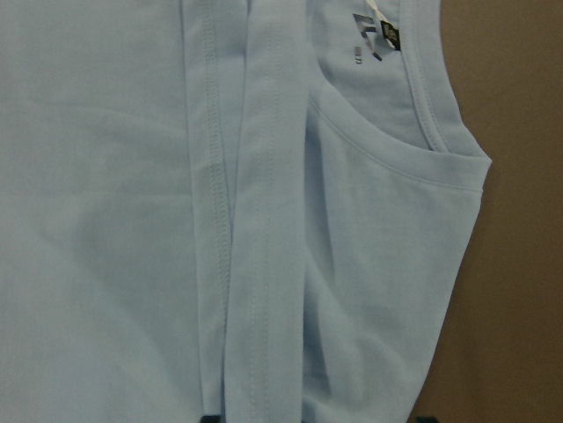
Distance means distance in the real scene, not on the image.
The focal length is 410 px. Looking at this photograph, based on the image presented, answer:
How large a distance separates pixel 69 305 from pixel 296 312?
11.9 centimetres

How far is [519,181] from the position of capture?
0.739 feet

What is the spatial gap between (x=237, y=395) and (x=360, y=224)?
10.6 cm

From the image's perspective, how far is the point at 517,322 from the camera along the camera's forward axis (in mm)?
206

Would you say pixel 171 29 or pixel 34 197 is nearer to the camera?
pixel 34 197

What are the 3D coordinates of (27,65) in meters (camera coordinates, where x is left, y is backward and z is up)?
(0.159, -0.252, 0.090)

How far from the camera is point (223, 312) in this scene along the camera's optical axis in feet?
0.69

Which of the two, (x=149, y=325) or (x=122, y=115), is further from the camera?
(x=122, y=115)

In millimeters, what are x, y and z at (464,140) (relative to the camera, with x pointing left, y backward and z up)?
(-104, -233, 40)

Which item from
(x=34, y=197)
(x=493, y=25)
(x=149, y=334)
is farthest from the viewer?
(x=493, y=25)

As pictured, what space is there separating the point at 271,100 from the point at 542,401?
211 millimetres

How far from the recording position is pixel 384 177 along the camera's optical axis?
22.6 cm

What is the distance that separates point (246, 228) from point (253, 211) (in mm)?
11

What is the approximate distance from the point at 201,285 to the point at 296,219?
61mm

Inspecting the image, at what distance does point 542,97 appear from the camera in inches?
9.38

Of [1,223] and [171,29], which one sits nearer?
[1,223]

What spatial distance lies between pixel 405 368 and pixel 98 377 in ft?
0.50

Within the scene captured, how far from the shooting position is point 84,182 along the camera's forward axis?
23.0 cm

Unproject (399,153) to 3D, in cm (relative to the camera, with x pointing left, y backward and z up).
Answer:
(-6.6, -23.0, 3.2)

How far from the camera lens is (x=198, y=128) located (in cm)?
23.7

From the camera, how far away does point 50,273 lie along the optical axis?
0.712 ft

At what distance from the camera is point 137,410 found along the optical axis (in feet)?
0.65

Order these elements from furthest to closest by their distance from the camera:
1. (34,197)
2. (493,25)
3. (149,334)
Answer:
(493,25) → (34,197) → (149,334)
